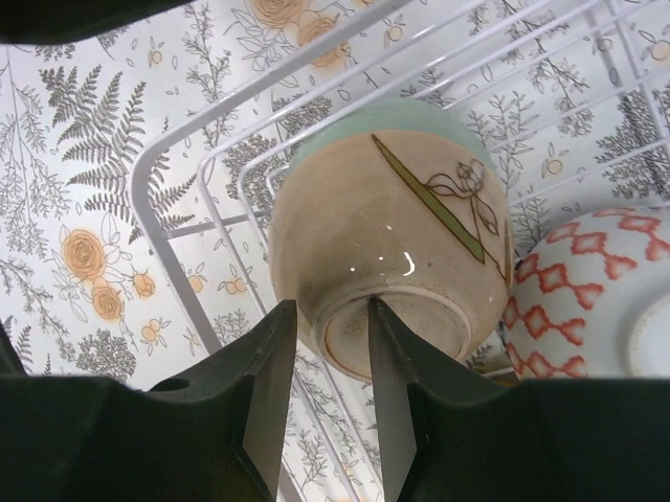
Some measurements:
Prompt: Which is nearer to us in this shot, point 436,30 or point 602,329?
Response: point 602,329

Prompt: Camera-wise, point 170,170 or point 401,85, which is closer?
Response: point 401,85

Prompt: Let me know the depth of point 18,364. Report lengths in centimeters.
Response: 35.8 cm

Prompt: Where along the depth axis is point 302,403, counting from the camera in centimeters?
Response: 29.4 cm

Prompt: Are the camera and point 115,297 separated by more than 50 cm?
Response: no

